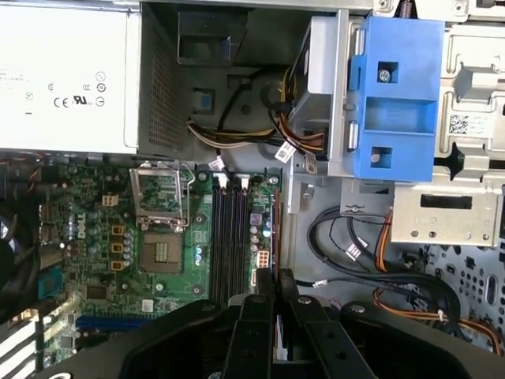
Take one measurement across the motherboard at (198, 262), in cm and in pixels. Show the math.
Actual span ≈ 22.1 cm
Opposite edges: (61, 265), (274, 261)
Span in pixels = √((274 - 61)² + (265 - 261)²) = 213 px
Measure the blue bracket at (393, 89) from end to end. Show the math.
Actual span ≈ 8.1 cm
Opposite edges: (387, 179), (399, 19)
Span in pixels = √((399 - 387)² + (179 - 19)²) = 160 px
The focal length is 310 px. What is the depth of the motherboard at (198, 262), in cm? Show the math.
Distance = focal length · actual span / span in pixels = 310 · 22.1 / 213 = 32.2 cm
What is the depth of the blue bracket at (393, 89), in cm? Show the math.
Distance = focal length · actual span / span in pixels = 310 · 8.1 / 160 = 15.7 cm
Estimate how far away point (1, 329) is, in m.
0.278
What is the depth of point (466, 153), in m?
0.165
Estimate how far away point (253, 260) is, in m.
0.316
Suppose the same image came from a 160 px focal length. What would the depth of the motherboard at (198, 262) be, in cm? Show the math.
Distance = focal length · actual span / span in pixels = 160 · 22.1 / 213 = 16.6 cm
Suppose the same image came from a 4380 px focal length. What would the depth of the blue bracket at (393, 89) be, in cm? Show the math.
Distance = focal length · actual span / span in pixels = 4380 · 8.1 / 160 = 221.7 cm
